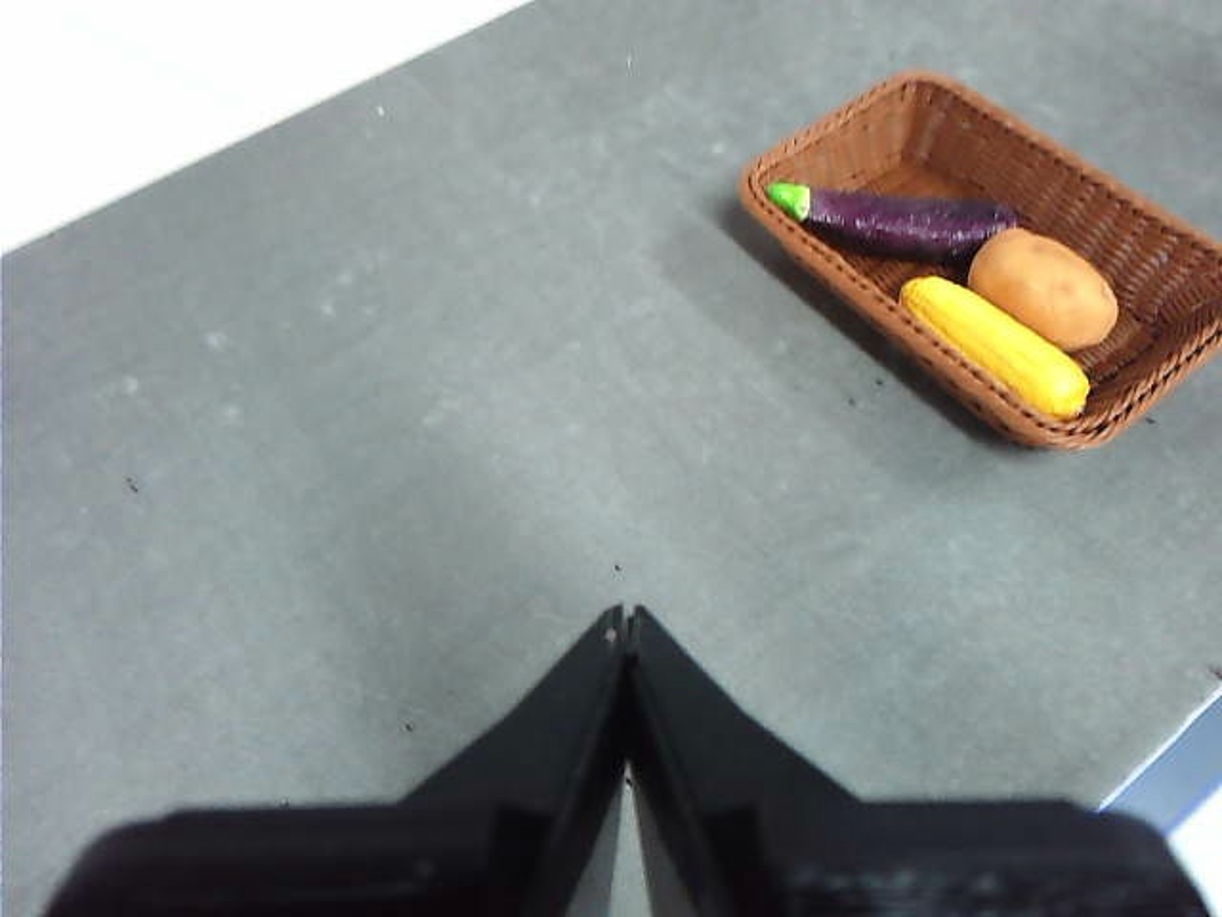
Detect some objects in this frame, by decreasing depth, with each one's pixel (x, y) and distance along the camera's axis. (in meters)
brown wicker basket: [915, 132], 0.656 m
purple eggplant: [932, 230], 0.576 m
brown potato: [1037, 279], 0.531 m
yellow corn cob: [1035, 369], 0.501 m

